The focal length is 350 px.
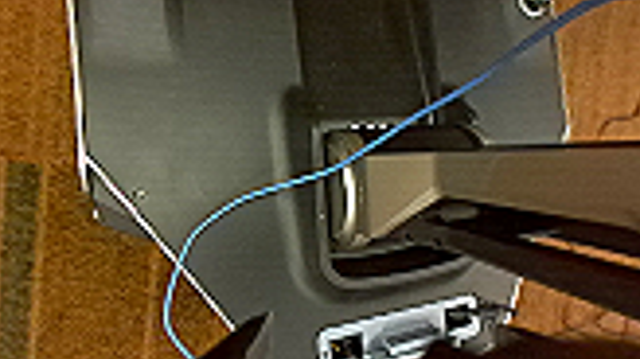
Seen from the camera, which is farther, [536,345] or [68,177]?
[68,177]

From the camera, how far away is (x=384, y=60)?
0.475 meters

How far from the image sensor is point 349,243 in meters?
0.341

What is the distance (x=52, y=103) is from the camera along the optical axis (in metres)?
0.579

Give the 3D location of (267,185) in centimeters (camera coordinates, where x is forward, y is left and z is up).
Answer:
(37.9, 5.6, -0.6)

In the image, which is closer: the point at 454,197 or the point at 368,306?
the point at 454,197

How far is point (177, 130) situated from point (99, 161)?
0.077 meters

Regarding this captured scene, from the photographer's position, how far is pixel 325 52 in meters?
0.449

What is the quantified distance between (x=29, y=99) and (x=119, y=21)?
339mm

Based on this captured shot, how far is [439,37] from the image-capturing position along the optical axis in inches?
18.52

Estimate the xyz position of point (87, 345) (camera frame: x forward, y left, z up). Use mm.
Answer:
(620, 404, -289)

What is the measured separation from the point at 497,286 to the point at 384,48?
35.7 cm

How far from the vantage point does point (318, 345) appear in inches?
15.29

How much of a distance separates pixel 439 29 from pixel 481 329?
40.5 centimetres

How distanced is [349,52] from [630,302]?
15.46 inches

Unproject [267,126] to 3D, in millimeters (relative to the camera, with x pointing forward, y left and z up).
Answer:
(386, 57, 57)

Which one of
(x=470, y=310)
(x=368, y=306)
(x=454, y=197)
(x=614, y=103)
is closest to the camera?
(x=454, y=197)

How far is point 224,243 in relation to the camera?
364 mm

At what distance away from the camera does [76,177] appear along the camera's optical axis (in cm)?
59.5

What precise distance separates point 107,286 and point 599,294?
2.275ft

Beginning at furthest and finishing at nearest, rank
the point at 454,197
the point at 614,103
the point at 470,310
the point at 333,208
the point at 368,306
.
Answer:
the point at 614,103
the point at 470,310
the point at 368,306
the point at 333,208
the point at 454,197

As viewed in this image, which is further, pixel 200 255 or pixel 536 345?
pixel 200 255

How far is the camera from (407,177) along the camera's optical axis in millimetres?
264
